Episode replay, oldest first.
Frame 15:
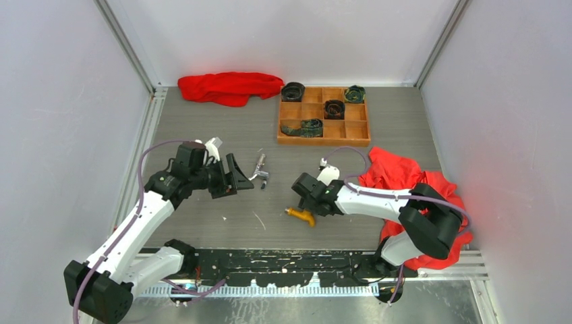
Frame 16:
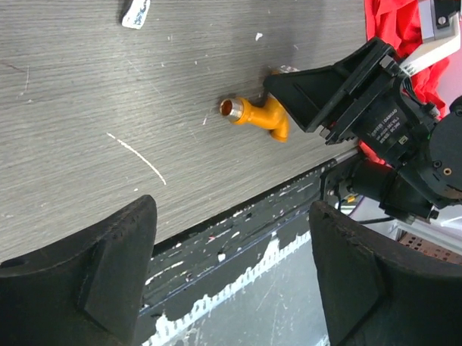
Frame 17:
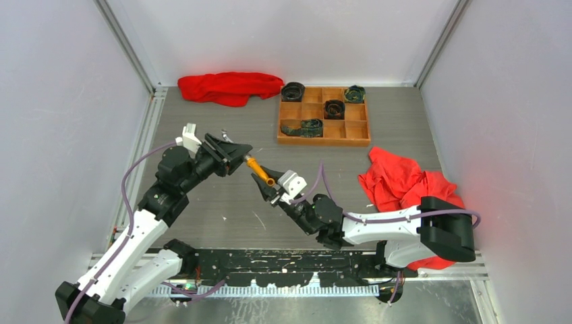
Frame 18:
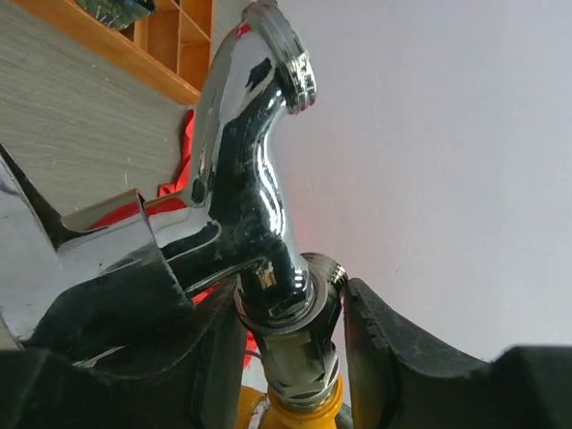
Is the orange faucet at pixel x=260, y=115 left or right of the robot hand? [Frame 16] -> Right.
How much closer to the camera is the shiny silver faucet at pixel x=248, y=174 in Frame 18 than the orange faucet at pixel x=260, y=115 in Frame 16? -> 251 millimeters.
